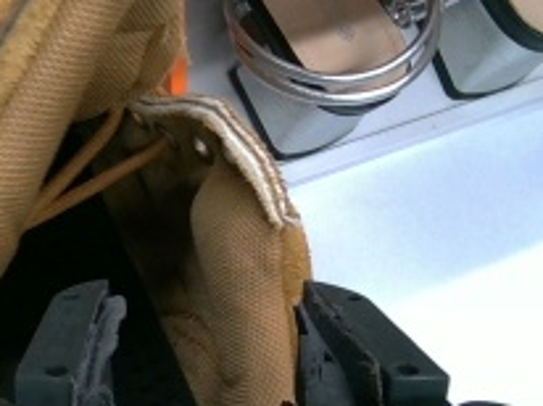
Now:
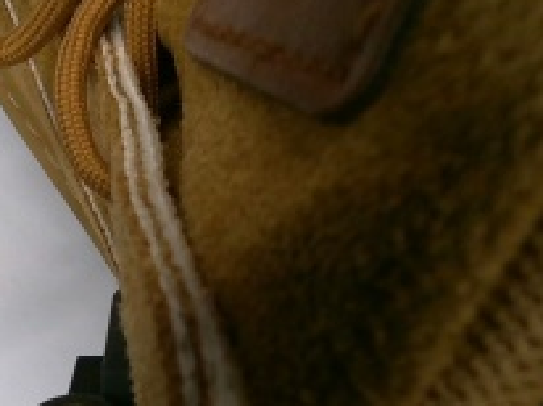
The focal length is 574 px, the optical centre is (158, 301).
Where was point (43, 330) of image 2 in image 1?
out of view
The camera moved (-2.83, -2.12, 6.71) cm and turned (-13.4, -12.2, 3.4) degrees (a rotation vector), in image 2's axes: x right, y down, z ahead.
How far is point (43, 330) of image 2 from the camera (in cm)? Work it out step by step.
Same point in image 1: out of view, so can't triangulate
Depth ~ 18.8 cm
